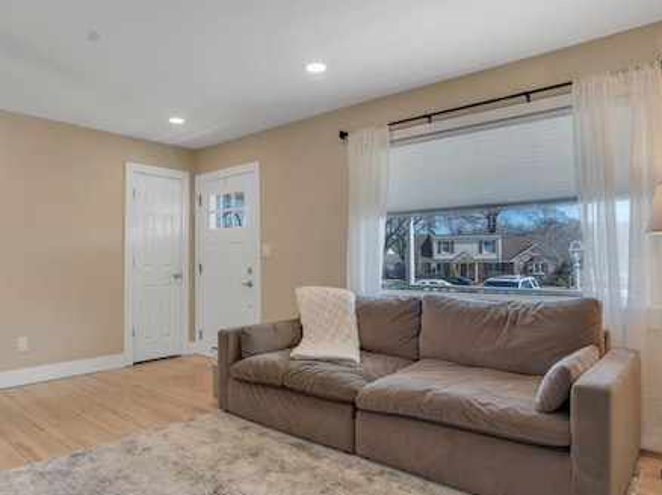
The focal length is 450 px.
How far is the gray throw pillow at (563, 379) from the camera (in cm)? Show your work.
Endpoints: (589, 345), (539, 412)
Actual size ≈ 35.5 cm
Size in pixels = √((589 - 539)² + (412 - 345)²) = 84 px
Distance from the camera = focal length × actual size / size in pixels = 450 × 35.5 / 84 = 190.2 cm
